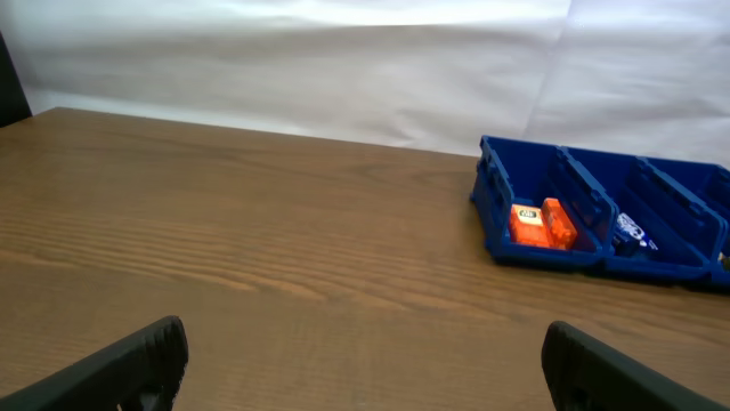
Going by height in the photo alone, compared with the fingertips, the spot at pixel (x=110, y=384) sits lower.
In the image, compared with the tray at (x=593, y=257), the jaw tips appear lower.
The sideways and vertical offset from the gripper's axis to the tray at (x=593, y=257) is 8.4 inches to the right and 5.0 inches down.
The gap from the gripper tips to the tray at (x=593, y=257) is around 13.5 inches.
